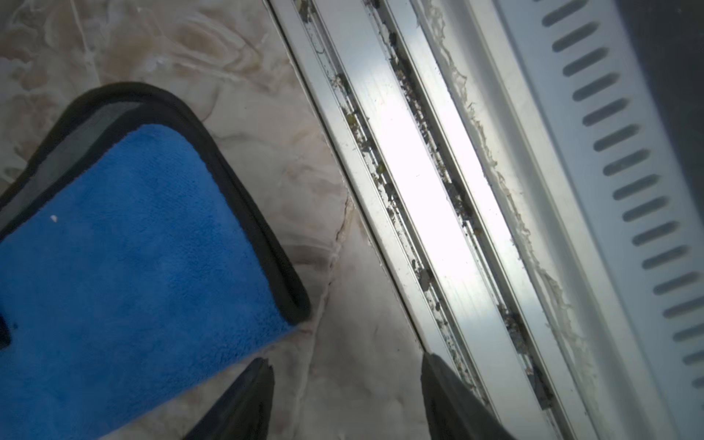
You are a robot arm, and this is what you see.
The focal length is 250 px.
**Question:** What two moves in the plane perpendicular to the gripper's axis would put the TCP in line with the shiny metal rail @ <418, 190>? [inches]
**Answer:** The gripper should go 1.4 in right and 1.9 in up.

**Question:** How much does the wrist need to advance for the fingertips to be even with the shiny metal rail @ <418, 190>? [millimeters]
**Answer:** 57 mm ahead.

